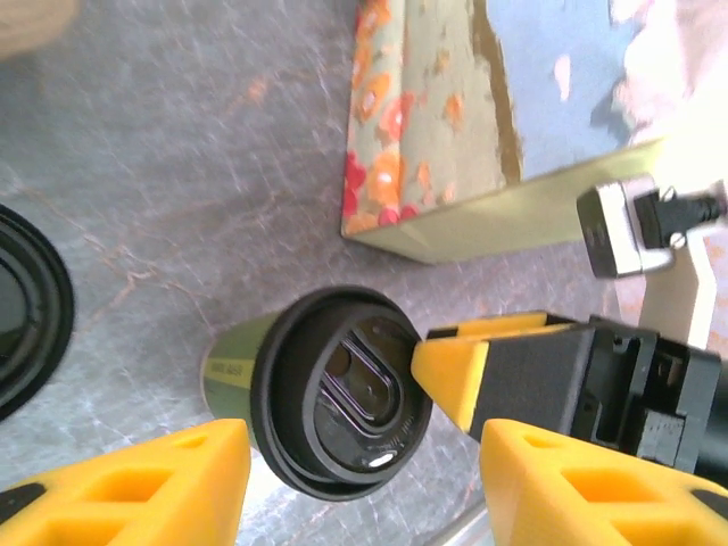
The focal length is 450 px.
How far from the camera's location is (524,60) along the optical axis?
0.779ft

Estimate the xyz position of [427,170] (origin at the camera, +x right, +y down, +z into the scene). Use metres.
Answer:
(0.044, -0.066, 0.284)

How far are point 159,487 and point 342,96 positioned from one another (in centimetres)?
34.0

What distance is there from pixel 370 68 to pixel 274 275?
0.180m

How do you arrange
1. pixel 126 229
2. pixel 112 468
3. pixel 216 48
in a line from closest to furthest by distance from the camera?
pixel 112 468 → pixel 126 229 → pixel 216 48

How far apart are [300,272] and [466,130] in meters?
0.142

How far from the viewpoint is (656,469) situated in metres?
0.068

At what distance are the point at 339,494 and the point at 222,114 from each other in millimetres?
235

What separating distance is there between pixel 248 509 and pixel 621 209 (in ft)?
0.835

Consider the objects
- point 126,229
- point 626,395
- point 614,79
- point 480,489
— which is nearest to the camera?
point 626,395

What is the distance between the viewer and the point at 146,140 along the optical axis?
255 millimetres

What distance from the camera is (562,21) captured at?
0.730 feet

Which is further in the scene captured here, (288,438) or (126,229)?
(126,229)

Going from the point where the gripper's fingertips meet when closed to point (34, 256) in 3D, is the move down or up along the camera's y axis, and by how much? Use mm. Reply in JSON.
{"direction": "up", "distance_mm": 41}

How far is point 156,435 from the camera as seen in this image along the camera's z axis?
239 mm

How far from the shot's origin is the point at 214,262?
0.272m

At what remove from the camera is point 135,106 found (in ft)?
0.831

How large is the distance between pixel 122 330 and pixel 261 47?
0.697 feet

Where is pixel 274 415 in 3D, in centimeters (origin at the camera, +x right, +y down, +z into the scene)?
(-3.1, 5.3, 16.6)

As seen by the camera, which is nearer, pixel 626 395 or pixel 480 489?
pixel 626 395

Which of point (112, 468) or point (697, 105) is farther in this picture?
point (697, 105)

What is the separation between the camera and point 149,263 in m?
0.248

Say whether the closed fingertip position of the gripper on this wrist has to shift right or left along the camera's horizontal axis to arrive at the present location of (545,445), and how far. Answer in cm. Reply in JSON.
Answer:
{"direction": "right", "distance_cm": 3.2}

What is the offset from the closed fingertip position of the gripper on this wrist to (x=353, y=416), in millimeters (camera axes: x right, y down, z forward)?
(-3, 22, 84)

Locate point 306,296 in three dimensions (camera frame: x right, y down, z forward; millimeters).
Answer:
(-21, 9, 184)

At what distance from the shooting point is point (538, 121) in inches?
8.90

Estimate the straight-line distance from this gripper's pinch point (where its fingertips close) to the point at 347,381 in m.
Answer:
0.086
